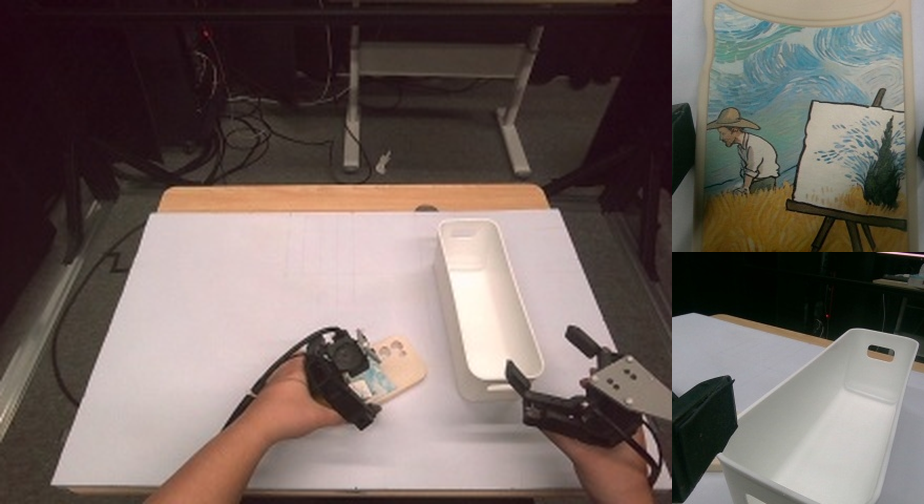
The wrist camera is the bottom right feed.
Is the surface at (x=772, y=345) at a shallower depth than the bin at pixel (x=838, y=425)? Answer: No.
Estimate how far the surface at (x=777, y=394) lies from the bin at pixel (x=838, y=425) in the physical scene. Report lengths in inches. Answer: Roughly 5 inches.
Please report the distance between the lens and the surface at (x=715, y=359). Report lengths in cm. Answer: The camera is 44 centimetres from the surface at (x=715, y=359).
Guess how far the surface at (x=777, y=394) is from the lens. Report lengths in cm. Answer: Looks like 19 centimetres.
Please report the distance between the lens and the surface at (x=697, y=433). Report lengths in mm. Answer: Approximately 68 millimetres.
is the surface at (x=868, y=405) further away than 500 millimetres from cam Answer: No.
